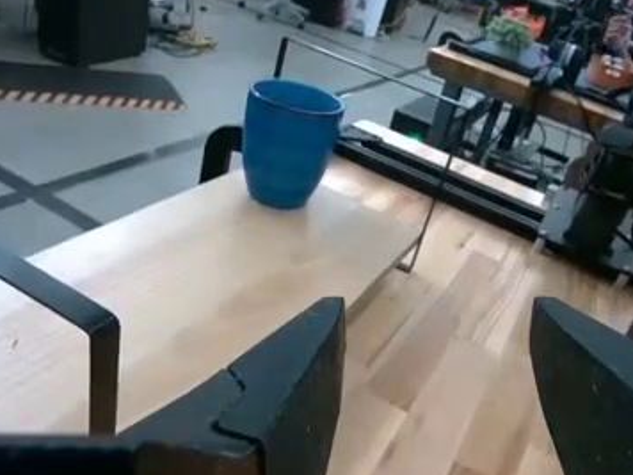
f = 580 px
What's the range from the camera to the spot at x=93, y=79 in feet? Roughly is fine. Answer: roughly 11 feet
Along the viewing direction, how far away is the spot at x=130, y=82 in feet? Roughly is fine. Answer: roughly 11 feet
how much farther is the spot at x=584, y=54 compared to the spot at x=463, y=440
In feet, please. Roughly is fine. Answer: roughly 4 feet
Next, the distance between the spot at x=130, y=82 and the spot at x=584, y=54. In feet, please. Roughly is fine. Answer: roughly 8 feet
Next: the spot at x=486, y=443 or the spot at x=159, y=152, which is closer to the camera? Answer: the spot at x=486, y=443
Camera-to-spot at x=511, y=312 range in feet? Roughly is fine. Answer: roughly 2 feet
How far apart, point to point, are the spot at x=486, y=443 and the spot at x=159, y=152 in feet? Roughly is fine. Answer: roughly 8 feet
